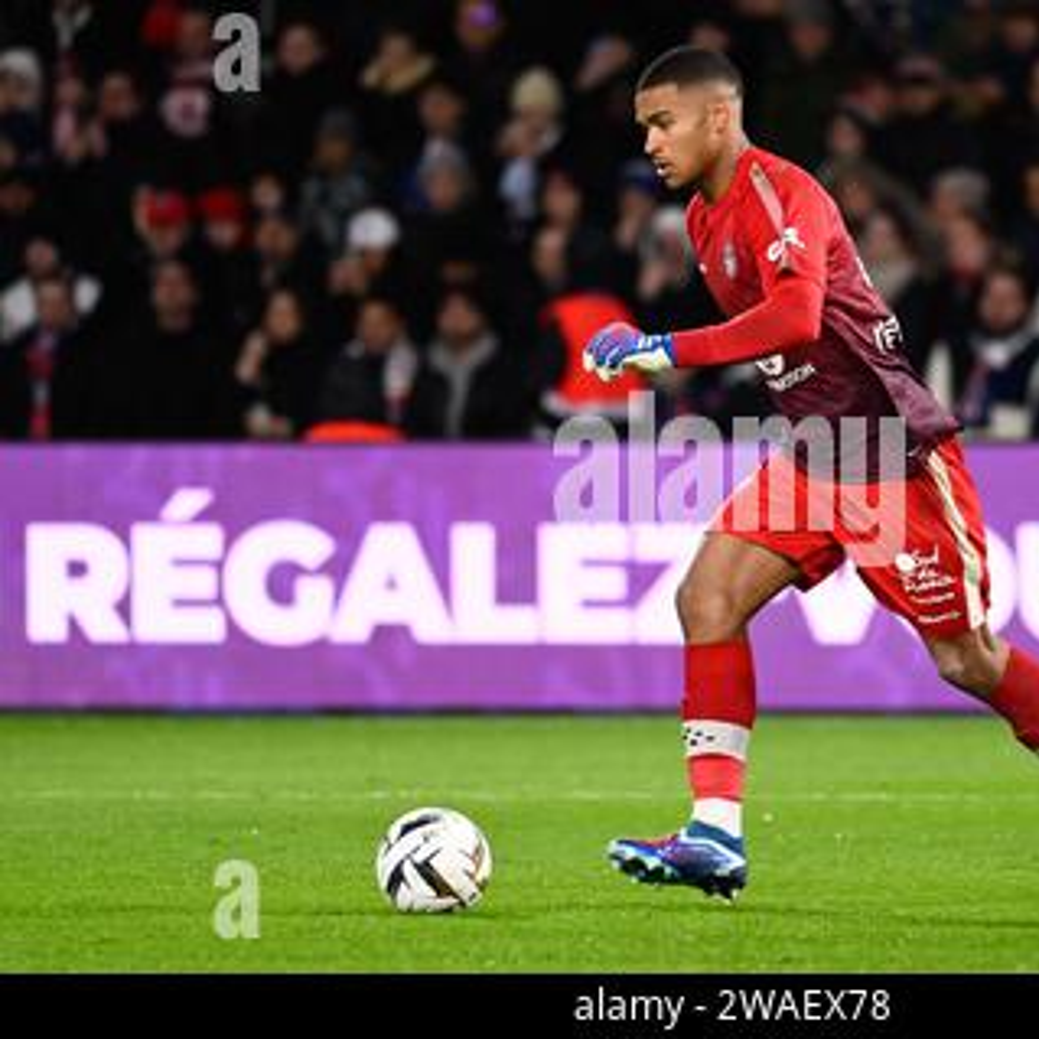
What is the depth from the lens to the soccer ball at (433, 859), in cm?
944.5
